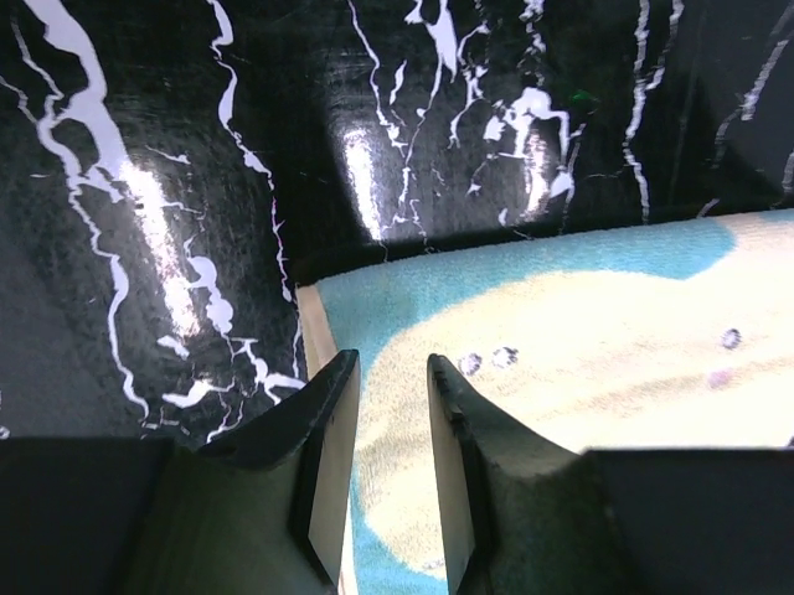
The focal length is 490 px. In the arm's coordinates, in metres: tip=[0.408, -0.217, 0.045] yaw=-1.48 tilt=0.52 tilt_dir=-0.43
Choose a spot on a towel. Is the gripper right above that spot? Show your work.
Towel: at (638, 335)
Where the gripper would land: (374, 329)
Error right in the picture ≈ 0.112 m
Error up in the picture ≈ -0.015 m
Picture right, in the arm's axes = (cos(yaw), sin(yaw)) = (cos(-1.48), sin(-1.48)) = (0.091, -0.996)
Picture up, in the arm's axes = (-sin(yaw), cos(yaw)) = (0.996, 0.091)
Move = error right × picture right + error up × picture up = 0.112 × (0.091, -0.996) + (-0.015) × (0.996, 0.091) = (-0.005, -0.113) m
Goal = tip + move = (0.408, -0.217) + (-0.005, -0.113) = (0.403, -0.330) m
Length of the move = √((-0.005)² + (-0.113)²) = 0.113 m
Lined up (within 0.02 m)? 0.113 ≥ 0.02, so no
